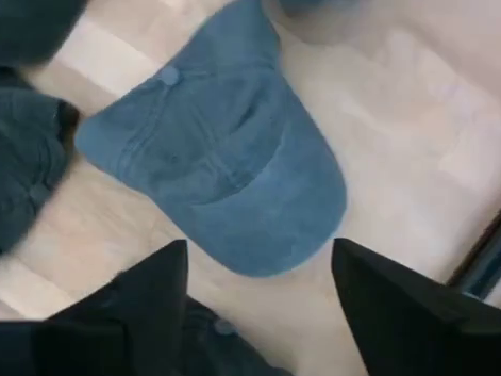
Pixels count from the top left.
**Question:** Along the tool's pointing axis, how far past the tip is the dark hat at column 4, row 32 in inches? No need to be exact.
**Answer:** approximately 9 inches

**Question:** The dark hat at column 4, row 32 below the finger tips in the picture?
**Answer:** no

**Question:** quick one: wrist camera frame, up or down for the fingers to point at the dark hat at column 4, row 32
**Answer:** up

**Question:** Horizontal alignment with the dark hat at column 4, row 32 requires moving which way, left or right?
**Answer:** left

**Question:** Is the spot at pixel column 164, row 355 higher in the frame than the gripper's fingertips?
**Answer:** no

